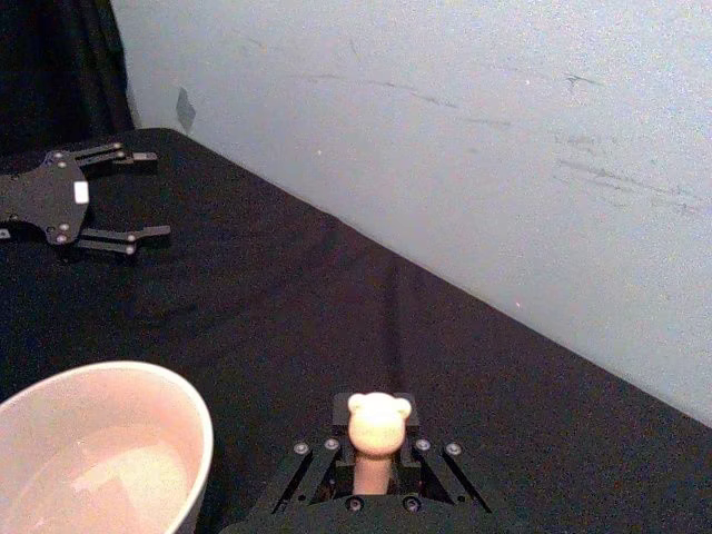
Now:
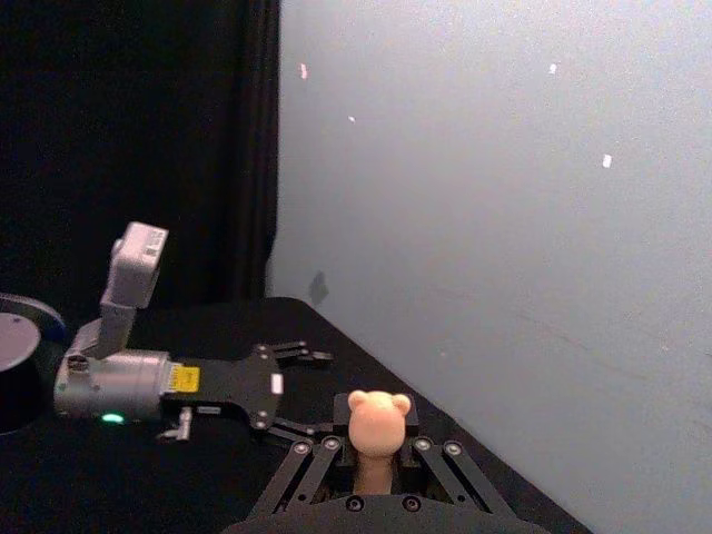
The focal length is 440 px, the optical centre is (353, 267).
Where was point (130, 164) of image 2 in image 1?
out of view
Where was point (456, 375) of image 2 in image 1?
[334, 171]
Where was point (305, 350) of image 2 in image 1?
[121, 153]
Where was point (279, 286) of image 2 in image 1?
[147, 117]
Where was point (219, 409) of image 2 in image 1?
[7, 232]
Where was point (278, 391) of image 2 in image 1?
[85, 200]
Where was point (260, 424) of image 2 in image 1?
[61, 238]
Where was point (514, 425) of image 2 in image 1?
[394, 210]
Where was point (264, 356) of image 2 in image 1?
[62, 164]
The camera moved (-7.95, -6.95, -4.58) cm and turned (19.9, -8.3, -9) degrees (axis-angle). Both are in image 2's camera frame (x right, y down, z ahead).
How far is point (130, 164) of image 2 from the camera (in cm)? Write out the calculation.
Match in image 1: out of view, so can't triangulate
Estimated depth ≈ 84.7 cm
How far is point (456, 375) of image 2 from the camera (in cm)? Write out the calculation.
Match in image 1: (334, 171)
Lens distortion: small
Corrected for the turn = (334, 171) rotated by (-19.9, 8.3, 9) degrees = (401, 328)
Disparity in x = 401 - 456 = -55 px
Pixels from centre = 401 - 353 = 48 px
Depth = (focal length · move right - pixels from centre · move ahead) / disparity = (440 · (-7.95) - 48 · (-4.58)) / (-55) = (-3498 - (-219.84)) / (-55) = -3278.16 / (-55) = 59.6 cm
